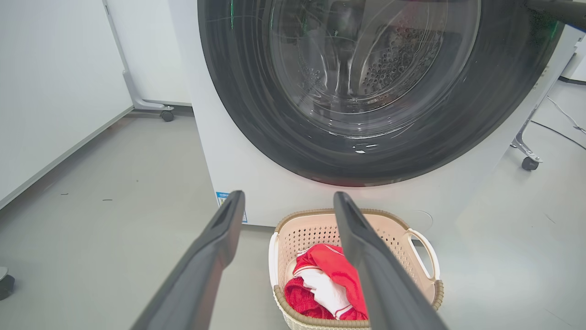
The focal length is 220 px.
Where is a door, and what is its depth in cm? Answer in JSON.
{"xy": [274, 114], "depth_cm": 37.4}
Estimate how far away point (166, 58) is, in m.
0.943
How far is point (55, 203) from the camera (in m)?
0.666
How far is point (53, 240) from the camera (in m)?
0.561
